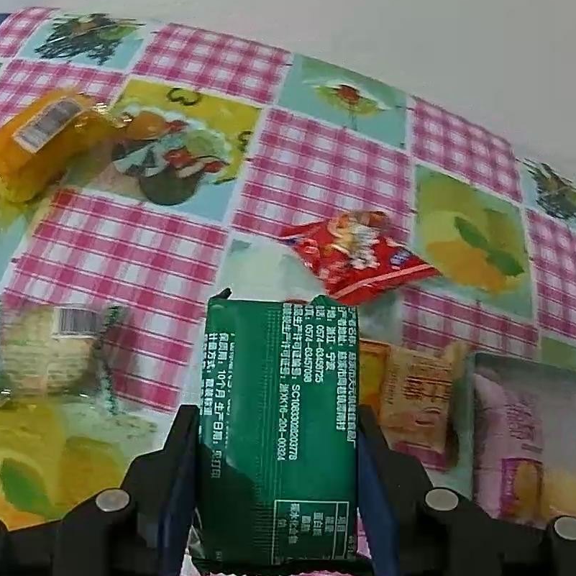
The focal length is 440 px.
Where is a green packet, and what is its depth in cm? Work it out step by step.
Location: (279, 367)
Endpoints: (199, 434), (355, 436)
Span in the image = sqrt((355 - 199)^2 + (436 - 434)^2) = 156 px
Real span ≈ 3.8 cm
Depth = focal length * real span / span in the image = 440 * 3.8 / 156 = 10.7 cm
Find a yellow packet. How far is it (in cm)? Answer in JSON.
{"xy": [31, 149], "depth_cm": 22.8}
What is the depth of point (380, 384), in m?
0.215
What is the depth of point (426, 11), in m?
0.304
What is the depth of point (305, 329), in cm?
11.0
